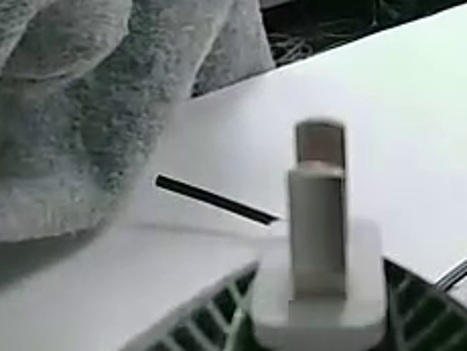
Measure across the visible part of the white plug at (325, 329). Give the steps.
Real size ≈ 1.6 cm
Edge pixels: (254, 329), (384, 329)
Apparent size = 384 − 254 = 130 px
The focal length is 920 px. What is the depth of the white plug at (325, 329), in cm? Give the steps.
Distance from the camera = focal length × real size / apparent size = 920 × 1.6 / 130 = 11.3 cm
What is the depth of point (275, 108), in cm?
47.8
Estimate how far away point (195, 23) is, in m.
0.444
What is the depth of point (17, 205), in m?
0.363
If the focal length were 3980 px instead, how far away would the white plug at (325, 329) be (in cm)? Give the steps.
Distance from the camera = focal length × real size / apparent size = 3980 × 1.6 / 130 = 49.0 cm
